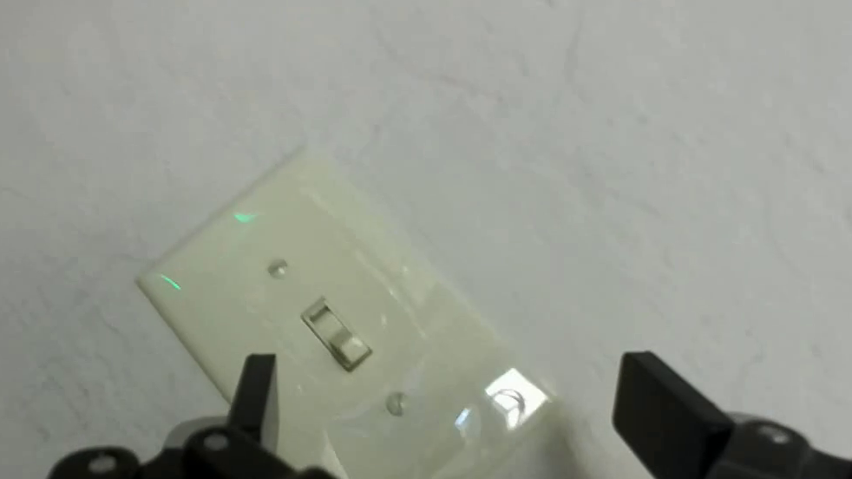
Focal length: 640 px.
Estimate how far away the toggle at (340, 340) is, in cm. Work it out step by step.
Actual size ≈ 2.5 cm
Endpoints: (309, 306), (360, 362)
Size in the image = √((360 - 309)² + (362 - 306)²) = 76 px
Distance from the camera = focal length · actual size / size in the image = 640 · 2.5 / 76 = 21.1 cm
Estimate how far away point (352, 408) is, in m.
0.197
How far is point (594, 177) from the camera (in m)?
0.215
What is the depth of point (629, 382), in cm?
15.3
